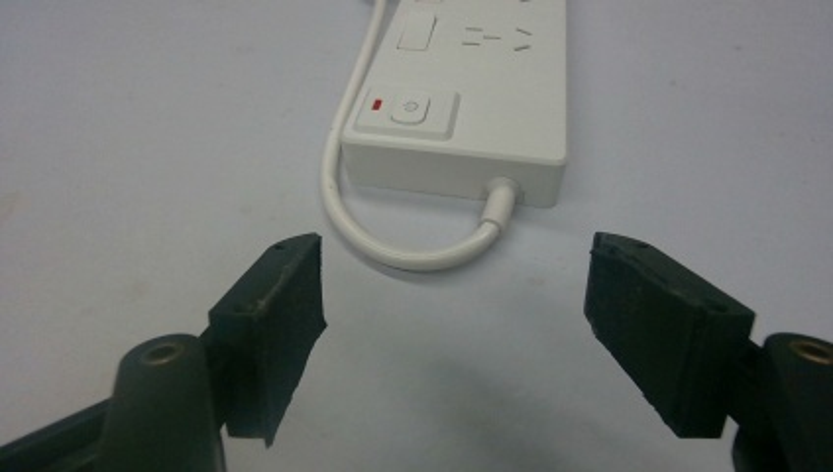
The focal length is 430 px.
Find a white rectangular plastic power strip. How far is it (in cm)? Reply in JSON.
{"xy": [454, 124], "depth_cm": 16.5}
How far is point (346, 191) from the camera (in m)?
0.181
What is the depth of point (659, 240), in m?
0.160
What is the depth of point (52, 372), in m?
0.141
